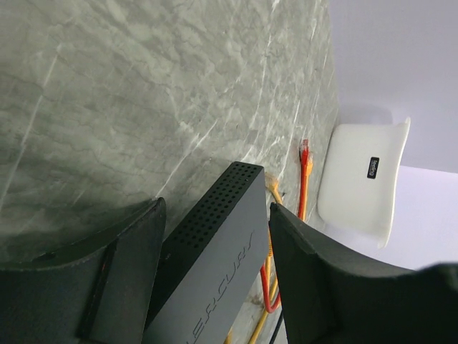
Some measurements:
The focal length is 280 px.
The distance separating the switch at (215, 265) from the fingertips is 0.038 m.
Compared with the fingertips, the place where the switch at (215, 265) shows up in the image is lower.
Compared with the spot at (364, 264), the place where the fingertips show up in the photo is higher.
